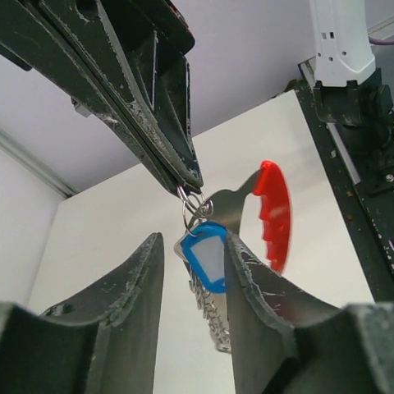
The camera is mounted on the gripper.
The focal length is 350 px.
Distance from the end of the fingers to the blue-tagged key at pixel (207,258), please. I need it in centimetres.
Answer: 1.1 centimetres
